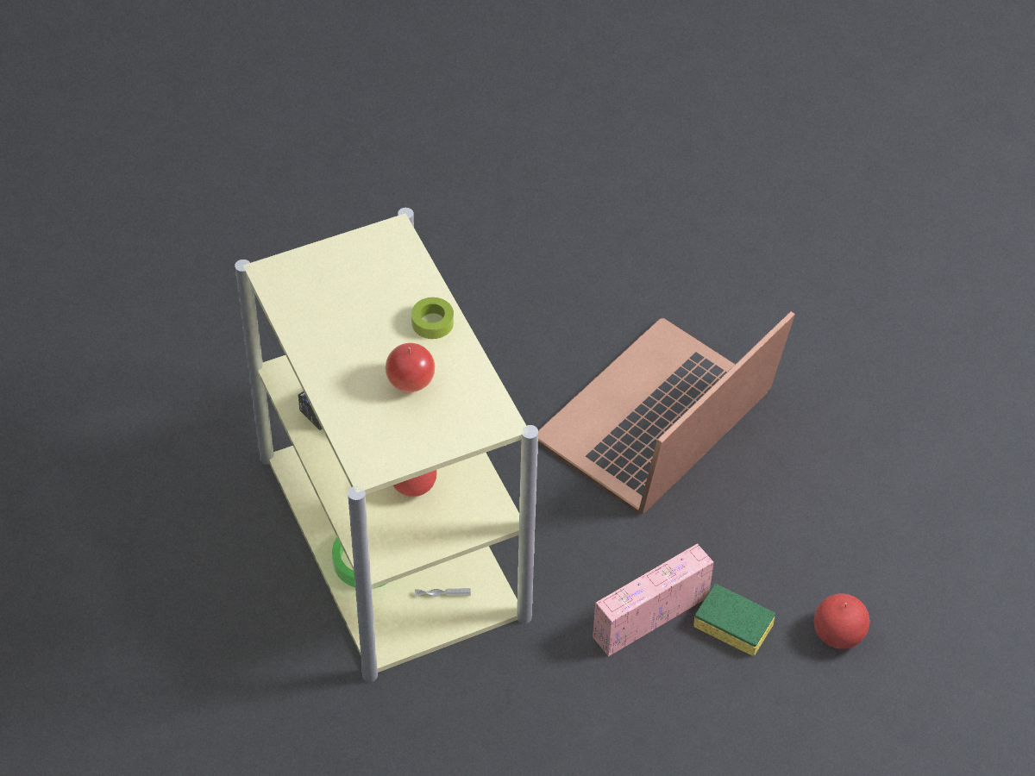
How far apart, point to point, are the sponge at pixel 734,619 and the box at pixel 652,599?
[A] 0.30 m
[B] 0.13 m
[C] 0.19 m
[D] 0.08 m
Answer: B
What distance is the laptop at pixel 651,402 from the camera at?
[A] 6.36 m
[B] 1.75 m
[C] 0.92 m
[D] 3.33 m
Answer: D
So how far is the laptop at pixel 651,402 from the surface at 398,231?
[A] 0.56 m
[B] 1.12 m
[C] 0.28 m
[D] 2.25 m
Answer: A
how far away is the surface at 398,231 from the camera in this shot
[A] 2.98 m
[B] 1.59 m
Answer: A
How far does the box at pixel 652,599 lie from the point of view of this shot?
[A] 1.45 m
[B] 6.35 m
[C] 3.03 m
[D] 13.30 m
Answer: C
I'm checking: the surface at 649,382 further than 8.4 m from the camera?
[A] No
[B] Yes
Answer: A
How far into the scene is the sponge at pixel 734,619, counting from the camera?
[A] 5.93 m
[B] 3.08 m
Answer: B
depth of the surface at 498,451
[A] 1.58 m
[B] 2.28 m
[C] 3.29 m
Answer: C
